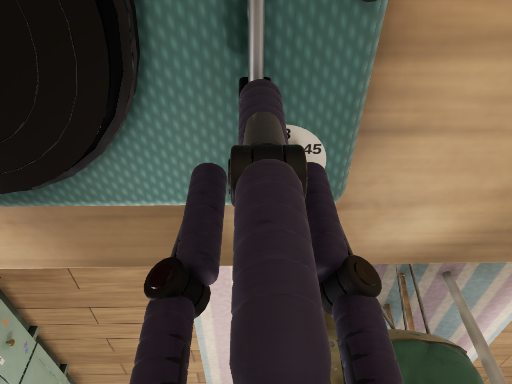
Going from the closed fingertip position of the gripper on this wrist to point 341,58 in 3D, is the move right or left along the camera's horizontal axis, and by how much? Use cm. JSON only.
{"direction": "right", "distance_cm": 3.8}

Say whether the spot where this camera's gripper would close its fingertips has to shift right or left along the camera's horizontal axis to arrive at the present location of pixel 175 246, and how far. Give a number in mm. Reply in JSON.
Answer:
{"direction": "left", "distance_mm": 27}

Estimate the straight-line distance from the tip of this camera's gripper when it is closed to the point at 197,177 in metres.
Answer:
0.02

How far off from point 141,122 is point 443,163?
0.768 ft

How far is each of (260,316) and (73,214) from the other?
0.32 meters

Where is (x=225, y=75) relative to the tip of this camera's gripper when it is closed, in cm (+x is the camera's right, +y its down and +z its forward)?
(-1.6, -4.9, 4.8)

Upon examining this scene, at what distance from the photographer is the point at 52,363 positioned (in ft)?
6.67

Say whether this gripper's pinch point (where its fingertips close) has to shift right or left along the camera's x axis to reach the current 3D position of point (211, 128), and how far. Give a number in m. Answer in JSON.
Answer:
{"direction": "left", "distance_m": 0.025}

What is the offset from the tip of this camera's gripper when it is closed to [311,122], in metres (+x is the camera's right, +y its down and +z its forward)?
(0.028, -0.030, 0.066)

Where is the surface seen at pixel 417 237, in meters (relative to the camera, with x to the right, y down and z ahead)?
(0.155, 0.044, 0.359)

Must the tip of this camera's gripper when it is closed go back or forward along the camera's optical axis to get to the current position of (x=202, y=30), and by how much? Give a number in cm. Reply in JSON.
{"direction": "forward", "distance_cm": 3.3}

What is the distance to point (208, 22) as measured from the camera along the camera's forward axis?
0.16 meters

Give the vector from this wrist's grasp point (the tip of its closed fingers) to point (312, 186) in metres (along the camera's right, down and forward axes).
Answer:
(0.018, 0.005, 0.001)

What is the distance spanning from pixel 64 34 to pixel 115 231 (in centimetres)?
23.1

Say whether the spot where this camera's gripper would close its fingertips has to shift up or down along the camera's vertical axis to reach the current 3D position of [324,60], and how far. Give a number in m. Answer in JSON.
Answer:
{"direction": "up", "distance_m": 0.054}

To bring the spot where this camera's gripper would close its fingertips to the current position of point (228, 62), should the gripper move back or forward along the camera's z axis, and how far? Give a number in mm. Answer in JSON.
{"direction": "forward", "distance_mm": 43}

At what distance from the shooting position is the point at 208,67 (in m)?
0.18

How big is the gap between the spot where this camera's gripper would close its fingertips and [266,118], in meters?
0.04

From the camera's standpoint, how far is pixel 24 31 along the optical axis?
14.1cm

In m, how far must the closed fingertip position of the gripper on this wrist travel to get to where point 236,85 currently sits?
0.07
